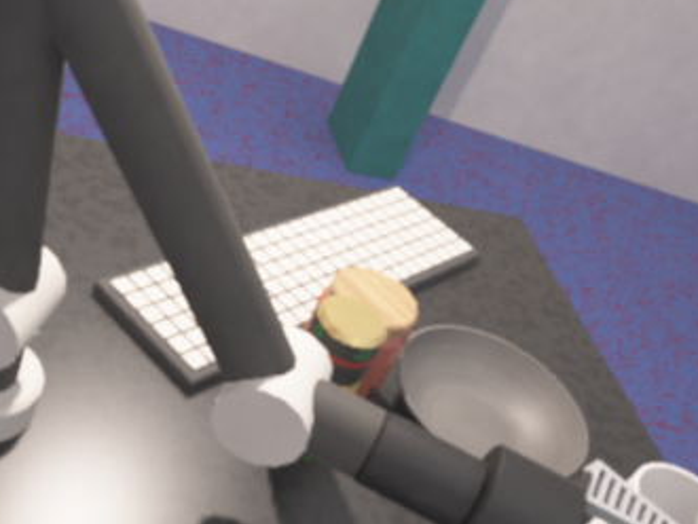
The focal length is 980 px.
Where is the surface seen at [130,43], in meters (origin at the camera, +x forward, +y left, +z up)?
(0.499, 0.112, 0.112)

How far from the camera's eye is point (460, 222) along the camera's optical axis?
1149mm

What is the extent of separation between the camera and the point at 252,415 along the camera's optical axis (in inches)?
23.79

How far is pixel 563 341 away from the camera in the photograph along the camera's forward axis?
1038 millimetres

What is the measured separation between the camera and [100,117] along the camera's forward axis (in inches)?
20.38

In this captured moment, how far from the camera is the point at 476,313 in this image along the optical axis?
101.5 cm

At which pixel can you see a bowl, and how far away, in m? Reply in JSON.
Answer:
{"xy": [489, 398], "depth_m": 0.904}

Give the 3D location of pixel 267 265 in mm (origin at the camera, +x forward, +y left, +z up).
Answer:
(911, 76, -3)

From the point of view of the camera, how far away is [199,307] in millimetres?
577

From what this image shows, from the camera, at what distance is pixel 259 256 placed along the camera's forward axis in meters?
0.92

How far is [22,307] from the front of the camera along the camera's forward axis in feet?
1.95

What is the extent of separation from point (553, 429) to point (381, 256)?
9.57 inches

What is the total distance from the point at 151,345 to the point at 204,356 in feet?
0.14
